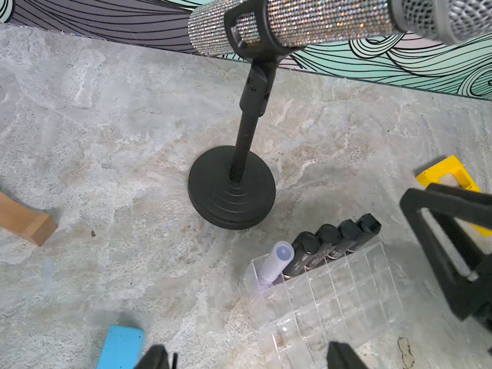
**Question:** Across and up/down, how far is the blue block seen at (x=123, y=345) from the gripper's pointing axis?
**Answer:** Left: 102 millimeters, then down: 119 millimeters.

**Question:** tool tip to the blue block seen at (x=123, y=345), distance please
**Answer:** ~183 millimeters.

